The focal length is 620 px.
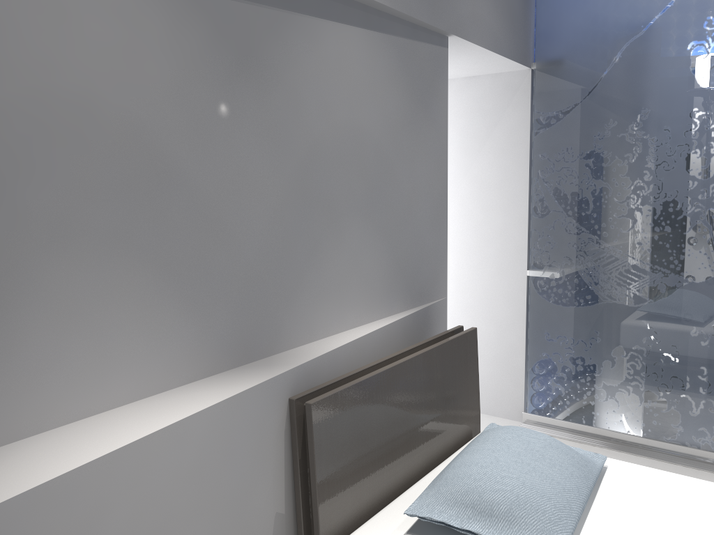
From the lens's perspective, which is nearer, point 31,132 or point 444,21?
point 31,132

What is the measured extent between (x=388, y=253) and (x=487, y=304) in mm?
1519

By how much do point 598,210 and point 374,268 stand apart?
1556 mm

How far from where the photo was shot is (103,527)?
118cm

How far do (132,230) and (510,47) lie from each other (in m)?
2.31

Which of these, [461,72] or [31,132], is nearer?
[31,132]

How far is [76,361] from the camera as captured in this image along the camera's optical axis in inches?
52.4

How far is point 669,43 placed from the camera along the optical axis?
115 inches

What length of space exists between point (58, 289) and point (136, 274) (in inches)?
7.4

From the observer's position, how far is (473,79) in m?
3.54

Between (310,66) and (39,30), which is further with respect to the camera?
(310,66)

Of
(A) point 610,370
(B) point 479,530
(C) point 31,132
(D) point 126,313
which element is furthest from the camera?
(A) point 610,370

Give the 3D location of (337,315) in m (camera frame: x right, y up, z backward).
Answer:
(-0.07, -0.16, -2.07)

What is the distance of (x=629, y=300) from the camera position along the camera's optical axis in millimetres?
3166

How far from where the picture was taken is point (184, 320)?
1.56m

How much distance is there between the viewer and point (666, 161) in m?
2.99

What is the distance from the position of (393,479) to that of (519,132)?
217cm

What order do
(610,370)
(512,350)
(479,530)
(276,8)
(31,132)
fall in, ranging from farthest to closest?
(512,350)
(610,370)
(276,8)
(479,530)
(31,132)

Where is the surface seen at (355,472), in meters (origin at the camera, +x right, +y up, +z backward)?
(-0.01, -0.60, -1.81)

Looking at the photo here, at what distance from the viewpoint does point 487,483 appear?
1722 millimetres

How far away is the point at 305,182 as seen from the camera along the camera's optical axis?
190cm

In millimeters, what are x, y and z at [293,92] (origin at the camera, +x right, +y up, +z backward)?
(-189, 516, -1827)

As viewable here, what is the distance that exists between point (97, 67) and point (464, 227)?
265 centimetres
